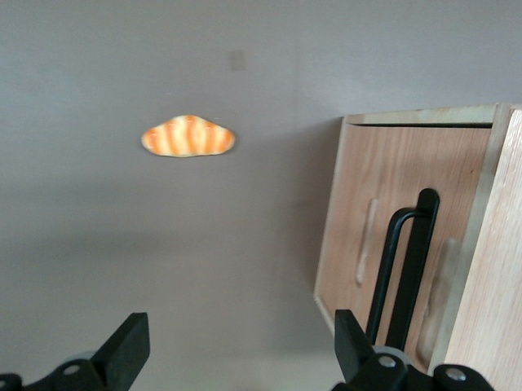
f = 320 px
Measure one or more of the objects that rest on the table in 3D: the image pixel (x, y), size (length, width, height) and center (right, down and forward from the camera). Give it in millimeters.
orange striped croissant: [182, 136]; [135, 58, 36]; [-110, -92, 491] mm

